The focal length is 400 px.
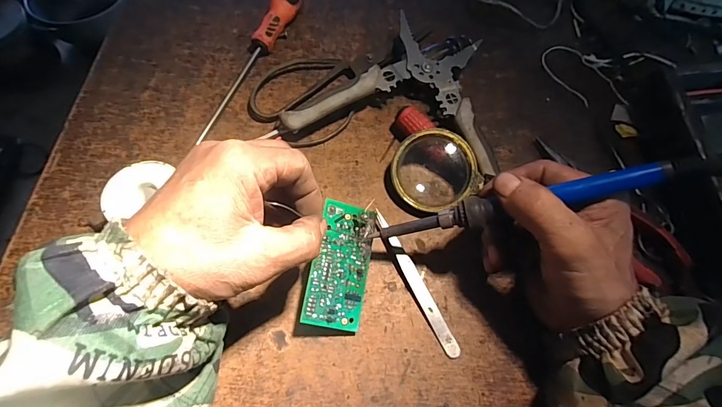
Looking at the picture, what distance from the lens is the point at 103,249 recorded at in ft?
0.643

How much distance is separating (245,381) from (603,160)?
0.355m

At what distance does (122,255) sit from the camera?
190mm

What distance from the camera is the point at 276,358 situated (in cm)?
27.6

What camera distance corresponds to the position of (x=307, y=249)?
23.0 cm

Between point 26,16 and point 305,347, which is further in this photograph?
point 26,16

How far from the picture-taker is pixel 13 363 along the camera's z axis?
0.157m

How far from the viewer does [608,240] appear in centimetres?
23.2

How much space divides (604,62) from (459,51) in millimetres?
163

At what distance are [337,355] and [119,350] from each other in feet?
0.470

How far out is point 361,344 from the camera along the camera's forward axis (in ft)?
0.930

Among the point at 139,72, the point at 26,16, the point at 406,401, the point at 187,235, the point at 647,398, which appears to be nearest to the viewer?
the point at 187,235

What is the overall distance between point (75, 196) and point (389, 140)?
265mm

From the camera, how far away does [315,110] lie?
339 mm

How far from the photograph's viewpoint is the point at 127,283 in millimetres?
187

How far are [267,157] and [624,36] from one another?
44.2 centimetres

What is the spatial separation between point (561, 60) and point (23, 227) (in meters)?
0.511

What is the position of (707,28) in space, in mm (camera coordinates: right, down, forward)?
(402, -202, 462)

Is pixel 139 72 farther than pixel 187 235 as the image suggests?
Yes

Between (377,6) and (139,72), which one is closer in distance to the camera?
(139,72)

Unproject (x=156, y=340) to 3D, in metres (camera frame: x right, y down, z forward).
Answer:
(-0.097, 0.065, 0.189)

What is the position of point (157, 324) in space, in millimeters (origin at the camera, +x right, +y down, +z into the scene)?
(-99, 59, 194)

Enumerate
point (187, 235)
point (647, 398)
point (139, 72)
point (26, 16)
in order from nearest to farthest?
point (187, 235) < point (647, 398) < point (139, 72) < point (26, 16)
